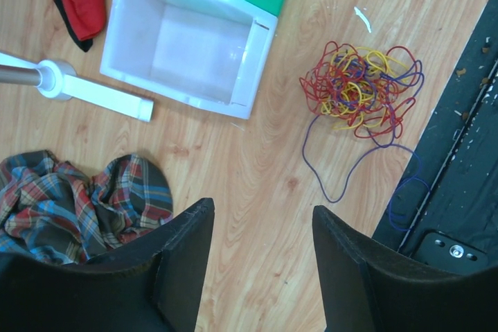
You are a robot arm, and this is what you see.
Counting only the direction the gripper points, the plaid cloth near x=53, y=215 is ahead of the jaw tips by 140mm.
For alignment with the plaid cloth, the direction of travel is left.
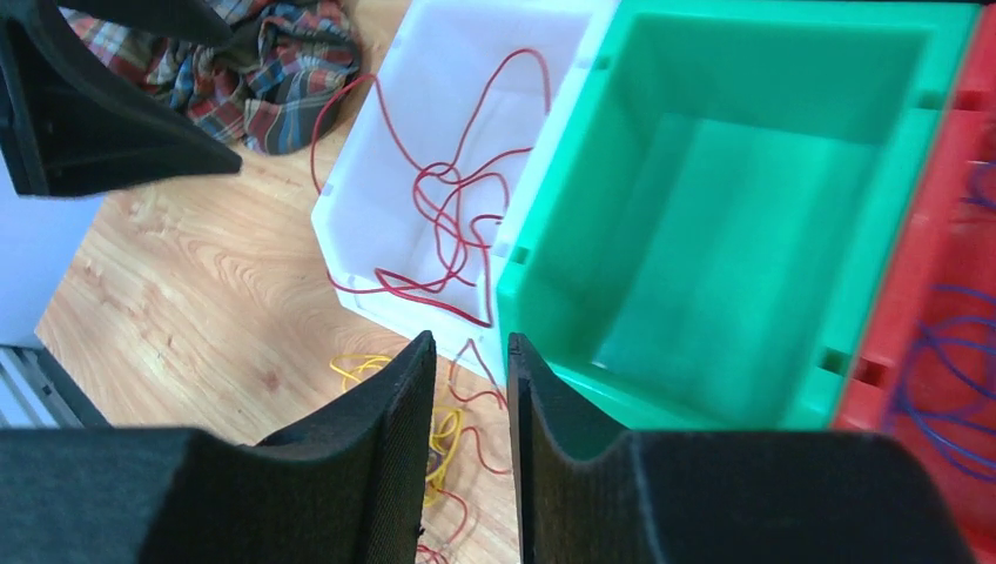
Counting only the direction the gripper points, the plaid cloth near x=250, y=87 is ahead of the jaw tips by 311mm.
For alignment with the white bin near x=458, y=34, the direction of travel is left.
